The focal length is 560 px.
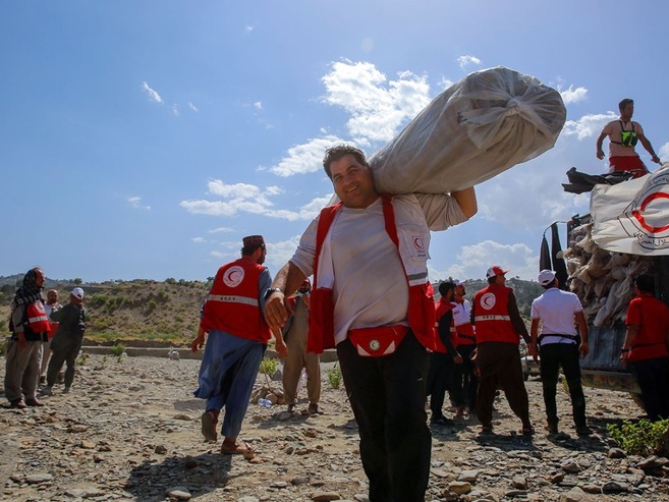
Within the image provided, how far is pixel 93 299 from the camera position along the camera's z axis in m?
56.7

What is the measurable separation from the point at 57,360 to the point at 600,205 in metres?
8.16

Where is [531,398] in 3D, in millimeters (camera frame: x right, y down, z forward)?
(3362, 2526, 9637)

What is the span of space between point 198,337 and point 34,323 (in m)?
3.18

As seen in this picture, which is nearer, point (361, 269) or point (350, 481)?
point (361, 269)

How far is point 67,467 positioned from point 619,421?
21.3ft

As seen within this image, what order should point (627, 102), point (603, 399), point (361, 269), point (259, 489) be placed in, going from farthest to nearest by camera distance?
point (603, 399), point (627, 102), point (259, 489), point (361, 269)

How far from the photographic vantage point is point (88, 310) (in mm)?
54616

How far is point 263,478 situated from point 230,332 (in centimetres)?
138

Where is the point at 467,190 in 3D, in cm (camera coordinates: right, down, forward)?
(69, -31, 290)

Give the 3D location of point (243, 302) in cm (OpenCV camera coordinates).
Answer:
(-81, 47, 505)

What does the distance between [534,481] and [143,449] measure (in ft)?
10.4

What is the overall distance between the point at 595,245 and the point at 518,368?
206cm

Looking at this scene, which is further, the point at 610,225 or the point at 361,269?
the point at 610,225

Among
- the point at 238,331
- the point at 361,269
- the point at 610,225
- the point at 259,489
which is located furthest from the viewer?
the point at 610,225

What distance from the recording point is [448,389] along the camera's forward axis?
7698 mm

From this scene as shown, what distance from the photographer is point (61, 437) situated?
520cm

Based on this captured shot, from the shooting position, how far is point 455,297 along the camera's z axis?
8248mm

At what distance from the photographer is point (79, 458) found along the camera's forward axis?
174 inches

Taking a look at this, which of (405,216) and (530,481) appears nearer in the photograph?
(405,216)

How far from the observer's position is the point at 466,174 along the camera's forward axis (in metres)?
2.65

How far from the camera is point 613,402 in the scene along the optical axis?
9.22 m

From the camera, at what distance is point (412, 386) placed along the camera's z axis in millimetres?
2509
